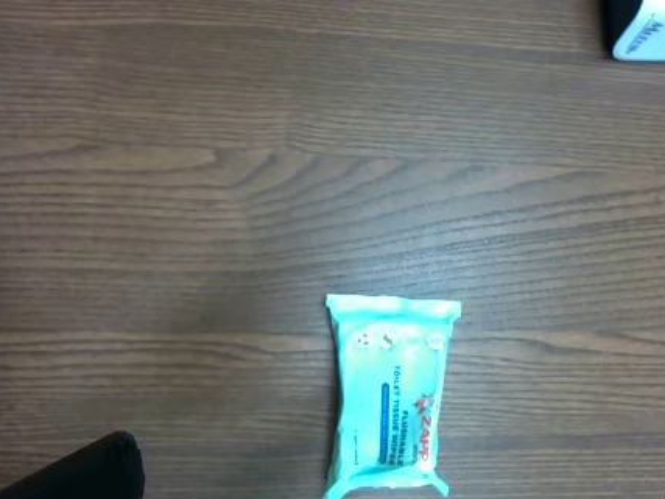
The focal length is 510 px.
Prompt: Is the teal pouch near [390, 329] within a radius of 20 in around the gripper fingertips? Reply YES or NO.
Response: YES.

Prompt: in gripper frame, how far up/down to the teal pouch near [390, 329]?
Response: 3.9 in down.

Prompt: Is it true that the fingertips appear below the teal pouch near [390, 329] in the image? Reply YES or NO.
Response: YES.

